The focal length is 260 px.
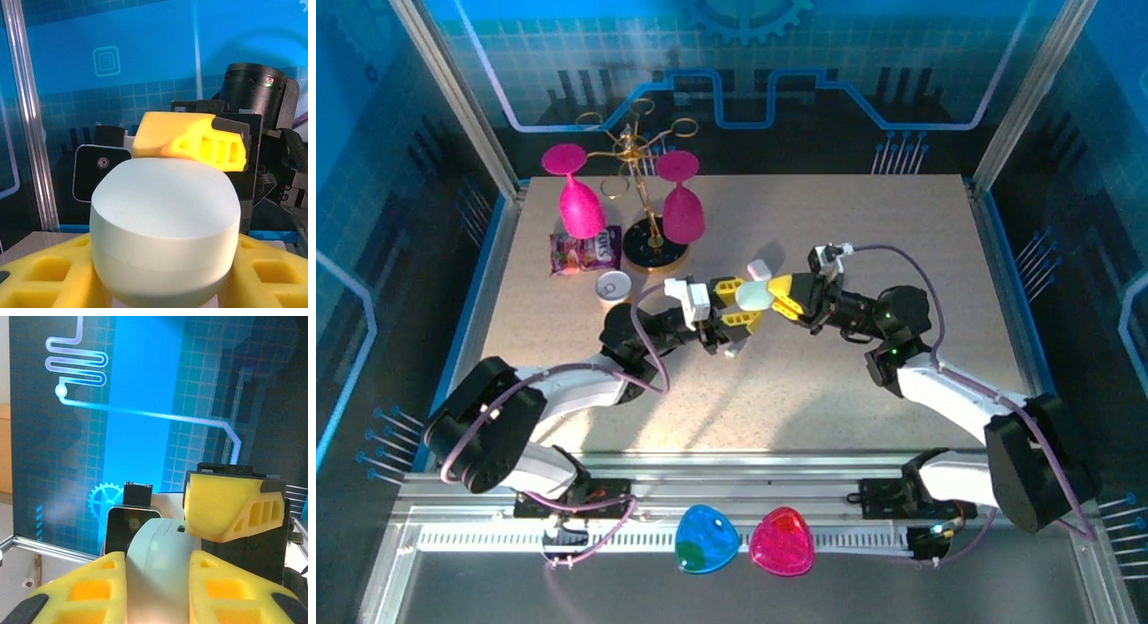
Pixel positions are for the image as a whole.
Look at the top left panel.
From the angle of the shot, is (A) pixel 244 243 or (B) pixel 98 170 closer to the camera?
(A) pixel 244 243

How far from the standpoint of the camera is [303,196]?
226mm

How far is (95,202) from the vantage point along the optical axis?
64mm

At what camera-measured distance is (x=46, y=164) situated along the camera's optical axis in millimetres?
810

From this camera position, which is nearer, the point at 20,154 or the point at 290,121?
the point at 290,121

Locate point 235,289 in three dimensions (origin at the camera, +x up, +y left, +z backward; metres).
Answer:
(-0.034, -0.021, -0.065)

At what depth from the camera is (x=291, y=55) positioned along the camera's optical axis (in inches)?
23.25

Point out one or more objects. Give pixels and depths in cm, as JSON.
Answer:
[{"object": "case", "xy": [166, 225], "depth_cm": 5.7}]

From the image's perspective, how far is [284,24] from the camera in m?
0.582

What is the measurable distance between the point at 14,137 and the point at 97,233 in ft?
2.583

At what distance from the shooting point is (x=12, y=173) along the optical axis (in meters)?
0.733

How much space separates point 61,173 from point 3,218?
197 millimetres

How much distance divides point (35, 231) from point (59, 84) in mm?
452

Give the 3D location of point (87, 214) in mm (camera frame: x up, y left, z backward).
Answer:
(-189, 210, -820)

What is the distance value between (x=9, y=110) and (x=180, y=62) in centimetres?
49.2

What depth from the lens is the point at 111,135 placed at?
0.200 m

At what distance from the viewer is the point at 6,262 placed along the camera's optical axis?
642mm

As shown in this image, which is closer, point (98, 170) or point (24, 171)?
point (98, 170)
